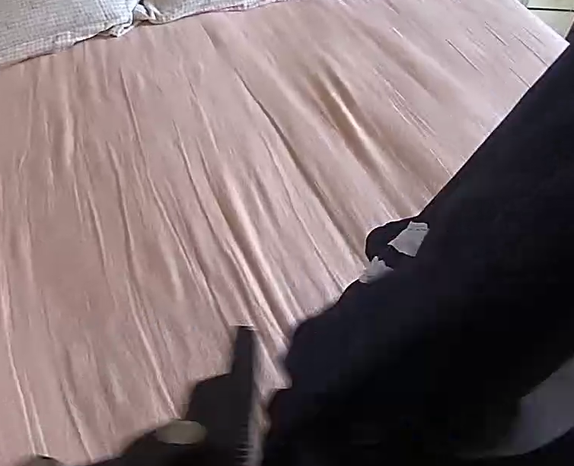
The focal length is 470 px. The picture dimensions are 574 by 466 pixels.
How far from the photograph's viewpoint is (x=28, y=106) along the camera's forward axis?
0.416 metres

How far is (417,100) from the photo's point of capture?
48.7cm

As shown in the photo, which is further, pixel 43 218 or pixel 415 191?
pixel 415 191

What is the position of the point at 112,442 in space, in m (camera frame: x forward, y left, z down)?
(0.261, 0.109, 0.133)

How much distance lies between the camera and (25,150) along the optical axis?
15.13 inches

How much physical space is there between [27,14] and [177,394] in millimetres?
453

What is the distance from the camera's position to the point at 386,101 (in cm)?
48.0

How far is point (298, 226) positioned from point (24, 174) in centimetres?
24.7

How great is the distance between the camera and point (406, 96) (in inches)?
19.25

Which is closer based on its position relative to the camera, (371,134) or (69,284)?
(69,284)

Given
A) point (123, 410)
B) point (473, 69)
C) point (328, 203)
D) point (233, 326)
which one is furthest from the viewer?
point (473, 69)

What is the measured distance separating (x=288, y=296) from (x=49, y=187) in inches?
8.78

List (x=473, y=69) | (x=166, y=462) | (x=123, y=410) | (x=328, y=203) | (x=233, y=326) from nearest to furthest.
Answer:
1. (x=166, y=462)
2. (x=123, y=410)
3. (x=233, y=326)
4. (x=328, y=203)
5. (x=473, y=69)

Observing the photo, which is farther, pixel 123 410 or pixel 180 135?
pixel 180 135

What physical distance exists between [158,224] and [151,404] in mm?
141

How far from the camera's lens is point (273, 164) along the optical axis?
0.408 metres

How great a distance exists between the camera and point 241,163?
0.403 meters

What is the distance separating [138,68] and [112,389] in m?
0.335

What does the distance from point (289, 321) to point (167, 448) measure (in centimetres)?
25.3

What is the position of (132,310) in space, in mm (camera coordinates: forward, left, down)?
(314, 108, 55)

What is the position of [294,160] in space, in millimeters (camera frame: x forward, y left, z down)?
(418, -7, -65)

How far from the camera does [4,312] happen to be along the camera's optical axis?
295 millimetres

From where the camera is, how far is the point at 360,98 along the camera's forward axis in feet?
1.564
